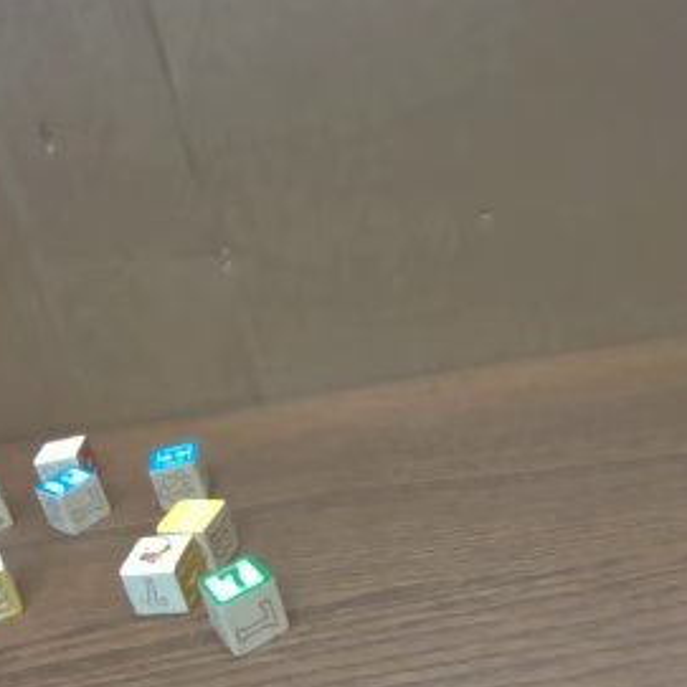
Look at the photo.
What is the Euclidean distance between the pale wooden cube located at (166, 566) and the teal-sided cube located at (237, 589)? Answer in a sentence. As the crow flies, the pale wooden cube located at (166, 566) to the teal-sided cube located at (237, 589) is 2.1 inches.
